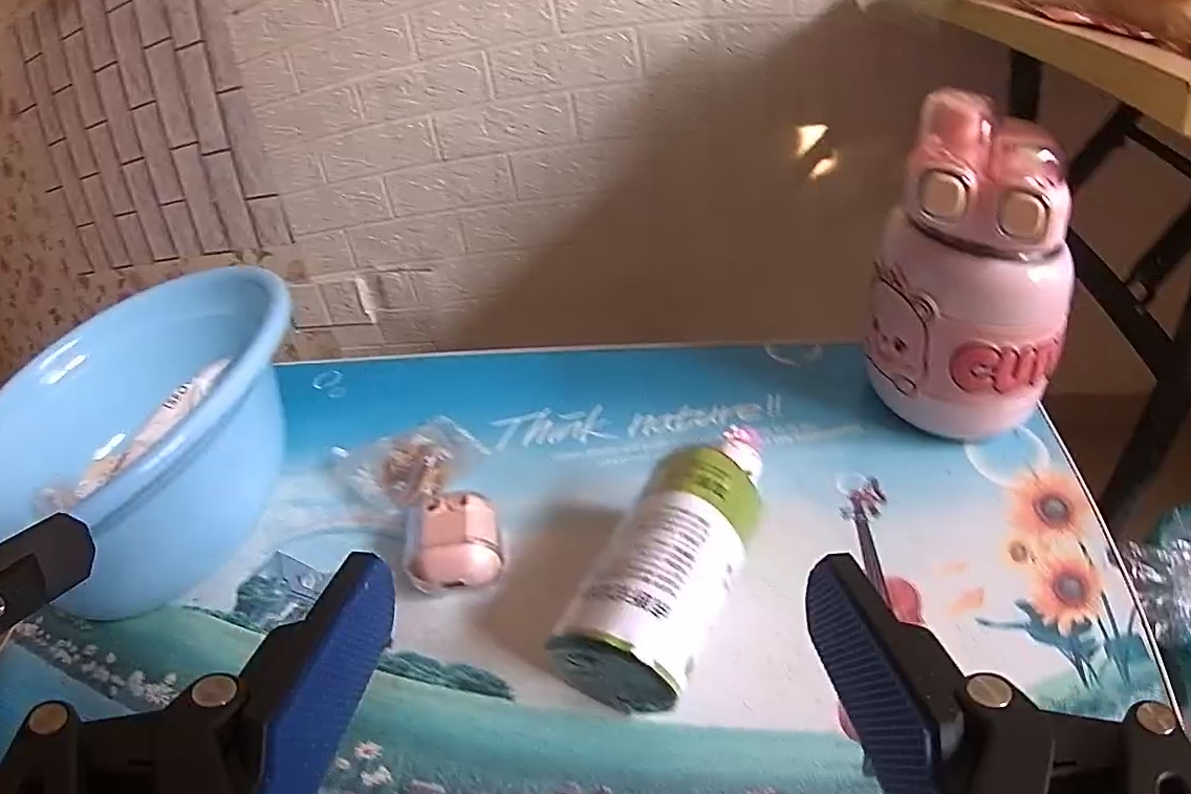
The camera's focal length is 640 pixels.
Is the right half of the image free of the pink bear bottle at (973, 278)?
=> no
Sliding the pink bear bottle at (973, 278) straight sideways out of the frame, which way is the longer trip, left or right?
=> left
